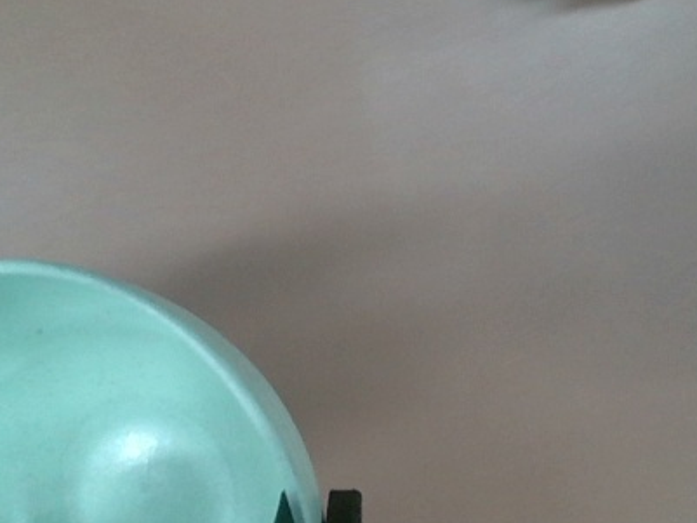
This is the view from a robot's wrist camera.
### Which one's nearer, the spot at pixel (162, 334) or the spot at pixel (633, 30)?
the spot at pixel (162, 334)

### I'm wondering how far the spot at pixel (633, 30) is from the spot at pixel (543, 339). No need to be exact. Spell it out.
eighteen centimetres

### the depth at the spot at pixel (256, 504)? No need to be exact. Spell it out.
eighteen centimetres

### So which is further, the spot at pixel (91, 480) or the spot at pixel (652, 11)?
the spot at pixel (652, 11)

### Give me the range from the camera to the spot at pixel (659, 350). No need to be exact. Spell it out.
thirty-eight centimetres

